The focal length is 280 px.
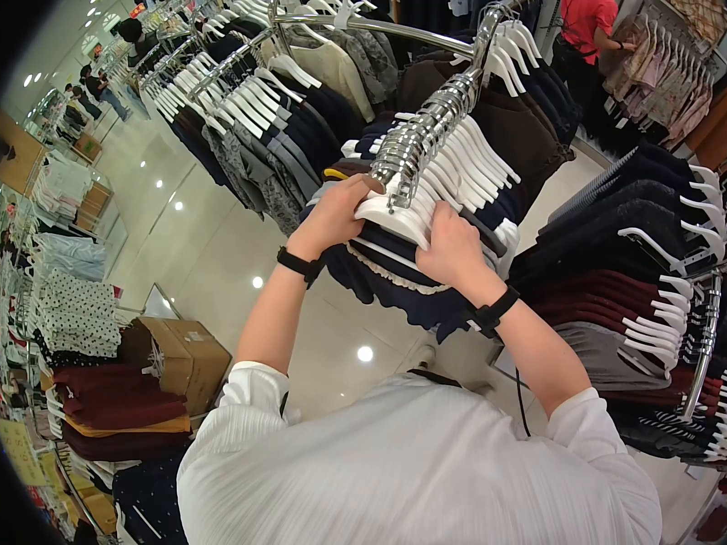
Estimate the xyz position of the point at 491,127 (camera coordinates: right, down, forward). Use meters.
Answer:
(0.251, -0.296, 0.466)

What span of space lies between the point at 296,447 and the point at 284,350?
0.588 feet

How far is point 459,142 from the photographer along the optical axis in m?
0.436

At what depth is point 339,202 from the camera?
407mm

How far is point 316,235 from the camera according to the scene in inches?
16.06

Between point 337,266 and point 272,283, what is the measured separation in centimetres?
27.7

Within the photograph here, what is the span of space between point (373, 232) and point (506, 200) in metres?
0.274

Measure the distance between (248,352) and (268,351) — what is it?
3.2 centimetres

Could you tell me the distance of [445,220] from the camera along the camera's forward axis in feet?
1.263

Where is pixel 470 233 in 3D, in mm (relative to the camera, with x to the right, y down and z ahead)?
(157, -58, 391)

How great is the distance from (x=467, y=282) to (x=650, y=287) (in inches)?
17.88

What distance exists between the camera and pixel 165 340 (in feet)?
3.827

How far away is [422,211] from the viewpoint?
0.391 metres

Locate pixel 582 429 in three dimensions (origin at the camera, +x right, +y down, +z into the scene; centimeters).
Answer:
(24.4, 18.5, 20.8)

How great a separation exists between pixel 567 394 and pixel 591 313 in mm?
232

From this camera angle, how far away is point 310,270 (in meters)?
0.415

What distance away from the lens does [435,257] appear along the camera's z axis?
392mm

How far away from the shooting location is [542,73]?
1.302ft
